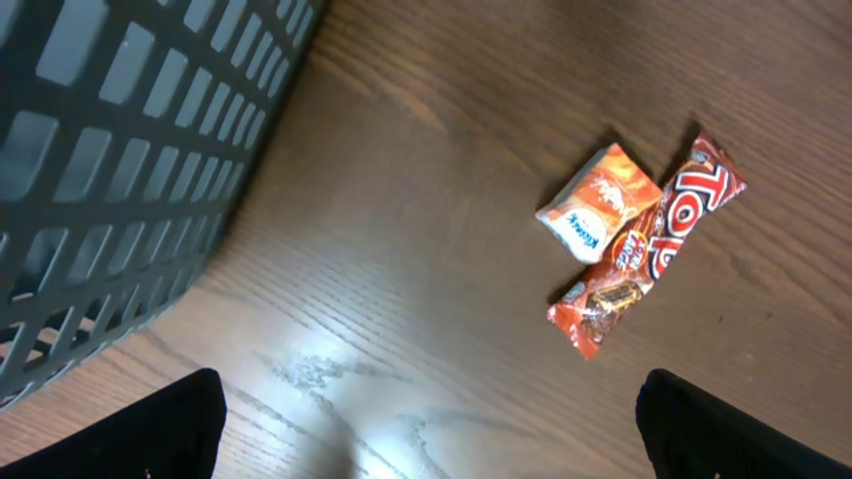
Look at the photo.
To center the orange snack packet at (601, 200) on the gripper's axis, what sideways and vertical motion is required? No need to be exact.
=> Right by 12 cm, down by 3 cm
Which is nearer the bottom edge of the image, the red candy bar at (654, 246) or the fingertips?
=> The fingertips
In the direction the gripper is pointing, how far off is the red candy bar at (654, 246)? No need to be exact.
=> 20 cm
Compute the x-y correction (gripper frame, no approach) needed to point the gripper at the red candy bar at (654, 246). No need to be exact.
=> Right by 16 cm, down by 7 cm
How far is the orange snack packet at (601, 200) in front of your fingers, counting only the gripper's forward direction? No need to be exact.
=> 21 cm
